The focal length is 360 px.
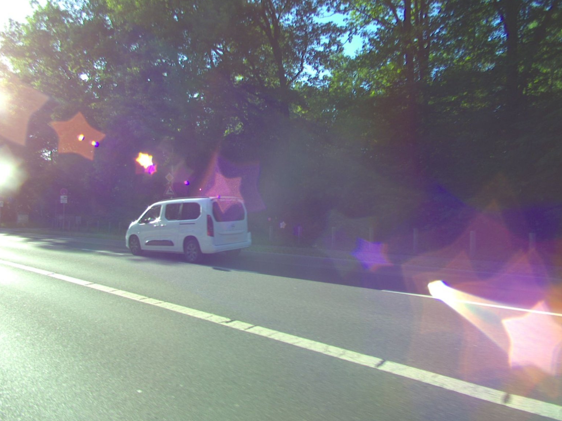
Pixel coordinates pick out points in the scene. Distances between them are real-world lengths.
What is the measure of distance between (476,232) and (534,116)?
22.6 ft

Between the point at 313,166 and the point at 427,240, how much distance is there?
1303 centimetres

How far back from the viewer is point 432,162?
2138 cm

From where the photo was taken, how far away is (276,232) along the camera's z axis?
9.77m

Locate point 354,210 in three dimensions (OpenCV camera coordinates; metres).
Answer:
(3.44, -0.02, 17.50)

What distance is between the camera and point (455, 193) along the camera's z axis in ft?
50.5

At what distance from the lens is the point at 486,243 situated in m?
14.0

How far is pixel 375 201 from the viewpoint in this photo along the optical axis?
16.9 metres

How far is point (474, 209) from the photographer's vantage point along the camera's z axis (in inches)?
570

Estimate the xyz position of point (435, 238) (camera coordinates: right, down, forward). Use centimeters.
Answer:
(609, 109, 1502)

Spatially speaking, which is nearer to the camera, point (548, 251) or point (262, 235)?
point (262, 235)

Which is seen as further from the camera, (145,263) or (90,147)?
(90,147)

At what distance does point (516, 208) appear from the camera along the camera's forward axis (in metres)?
14.3

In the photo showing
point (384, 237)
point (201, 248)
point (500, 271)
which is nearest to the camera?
point (500, 271)

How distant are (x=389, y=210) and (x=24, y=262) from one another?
1334 cm

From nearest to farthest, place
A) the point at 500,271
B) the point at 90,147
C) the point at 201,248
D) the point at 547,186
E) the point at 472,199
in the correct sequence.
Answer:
the point at 500,271 < the point at 201,248 < the point at 547,186 < the point at 472,199 < the point at 90,147

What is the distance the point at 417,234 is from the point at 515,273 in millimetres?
5302

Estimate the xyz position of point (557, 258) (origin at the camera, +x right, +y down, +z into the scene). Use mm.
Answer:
(8543, 1436, 12115)

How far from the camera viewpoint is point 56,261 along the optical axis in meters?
11.0

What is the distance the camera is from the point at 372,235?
14.4 meters

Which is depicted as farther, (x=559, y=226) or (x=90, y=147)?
(x=90, y=147)

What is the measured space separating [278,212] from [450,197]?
8173mm

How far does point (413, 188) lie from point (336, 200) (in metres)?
3.45
